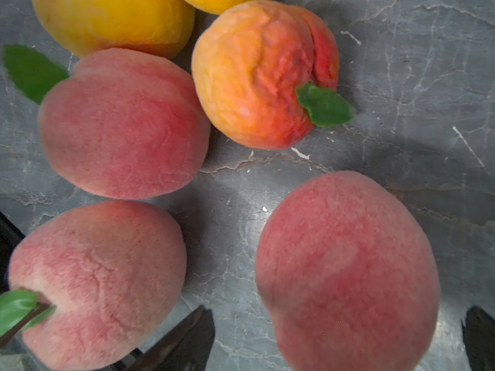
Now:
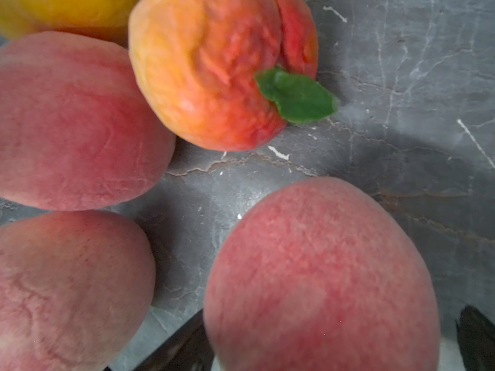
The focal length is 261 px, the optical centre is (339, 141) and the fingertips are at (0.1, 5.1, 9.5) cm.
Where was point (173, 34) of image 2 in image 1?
[238, 57]
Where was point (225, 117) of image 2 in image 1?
[272, 120]
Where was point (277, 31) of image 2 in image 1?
[311, 54]
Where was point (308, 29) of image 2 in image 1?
[333, 52]
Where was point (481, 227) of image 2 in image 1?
[473, 215]
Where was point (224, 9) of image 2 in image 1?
[275, 38]
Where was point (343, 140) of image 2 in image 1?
[356, 142]
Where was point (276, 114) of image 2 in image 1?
[308, 120]
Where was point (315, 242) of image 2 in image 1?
[347, 214]
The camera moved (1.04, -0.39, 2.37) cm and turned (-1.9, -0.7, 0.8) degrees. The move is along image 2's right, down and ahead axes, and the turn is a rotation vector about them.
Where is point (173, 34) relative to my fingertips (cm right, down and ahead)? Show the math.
In image 1: (238, 57)
Lens distortion: small
Without the rotation = (238, 57) rotated by (1.9, 0.7, -0.8) degrees = (239, 49)
Parallax in x = 239 − 173 = 66 px
Pixels from centre = 239 − 339 = -100 px
Depth = (focal length × move right − pixels from centre × move ahead) ÷ parallax = (261 × 1.04 − (-100) × 2.37) ÷ 66 = (271.44 − (-237)) ÷ 66 = 508.44 ÷ 66 = 7.7 cm
Right of the camera ≈ -4.9 cm
Down from the camera ≈ -2.9 cm
From the fingertips = (right, down, depth) − fingertips = (-4.9, -2.9, 7.7) − (0.1, 5.1, 9.5) = (-5.0, -8.0, -1.8) cm
Is that point where the fingertips would close? no
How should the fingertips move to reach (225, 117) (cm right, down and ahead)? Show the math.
In image 1: (272, 120)
Lens distortion: small
Without the rotation = (272, 120) rotated by (1.9, 0.7, -0.8) degrees = (275, 112)
Parallax in x = 275 − 225 = 50 px
Pixels from centre = 275 − 339 = -64 px
Depth = (focal length × move right − pixels from centre × move ahead) ÷ parallax = (261 × 1.04 − (-64) × 2.37) ÷ 50 = (271.44 − (-151.68)) ÷ 50 = 423.12 ÷ 50 = 8.5 cm
Right of the camera = (x − centre x) × depth ÷ focal length = (225 − 339) × 8.5 ÷ 261 = -3.7 cm
Down from the camera = (y − centre y) × depth ÷ focal length = (117 − 141) × 8.5 ÷ 261 = -0.8 cm
From the fingertips = (right, down, depth) − fingertips = (-3.7, -0.8, 8.5) − (0.1, 5.1, 9.5) = (-3.8, -5.9, -1.0) cm
Is that point where the fingertips would close? no
